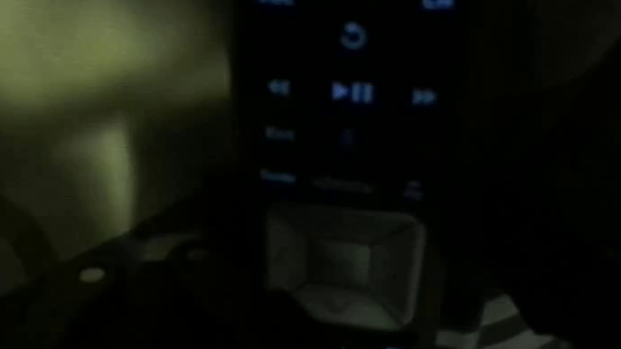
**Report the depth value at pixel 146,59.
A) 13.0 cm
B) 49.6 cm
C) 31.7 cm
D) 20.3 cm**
A

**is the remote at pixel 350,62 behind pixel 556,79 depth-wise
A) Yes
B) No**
B

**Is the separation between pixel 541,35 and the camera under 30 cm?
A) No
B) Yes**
B

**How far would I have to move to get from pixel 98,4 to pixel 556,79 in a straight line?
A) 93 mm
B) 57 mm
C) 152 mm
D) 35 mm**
A

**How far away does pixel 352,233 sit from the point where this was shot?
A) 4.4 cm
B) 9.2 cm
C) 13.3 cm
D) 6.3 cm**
C

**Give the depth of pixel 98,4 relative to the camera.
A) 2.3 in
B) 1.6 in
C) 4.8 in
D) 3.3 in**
C

